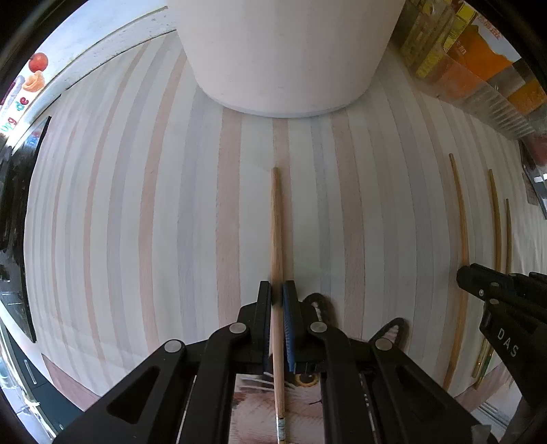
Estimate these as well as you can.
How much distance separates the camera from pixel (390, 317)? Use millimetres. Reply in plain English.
It's about 131 mm away.
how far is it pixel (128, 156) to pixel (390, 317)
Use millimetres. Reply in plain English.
The distance is about 253 mm.
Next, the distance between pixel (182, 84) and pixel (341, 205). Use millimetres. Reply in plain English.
It comes to 182 mm.
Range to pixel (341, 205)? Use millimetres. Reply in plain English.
Approximately 137 mm.
